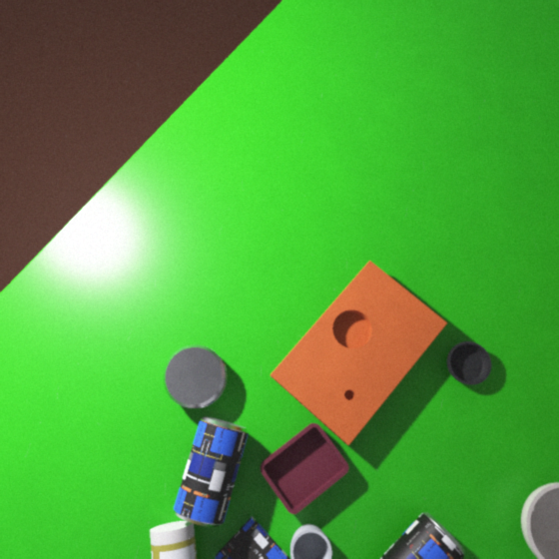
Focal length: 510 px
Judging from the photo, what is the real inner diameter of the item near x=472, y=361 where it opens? 2 in.
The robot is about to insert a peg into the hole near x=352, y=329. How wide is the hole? 2 in.
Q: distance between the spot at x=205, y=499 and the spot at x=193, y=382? 6 in.
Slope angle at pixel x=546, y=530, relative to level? 0 deg.
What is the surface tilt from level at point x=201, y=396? 1 deg.
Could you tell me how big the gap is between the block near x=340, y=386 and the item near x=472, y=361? 1 in.
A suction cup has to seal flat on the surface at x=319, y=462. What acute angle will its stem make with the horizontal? 90 deg.
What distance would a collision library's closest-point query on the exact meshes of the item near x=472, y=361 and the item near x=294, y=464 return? 7 in.
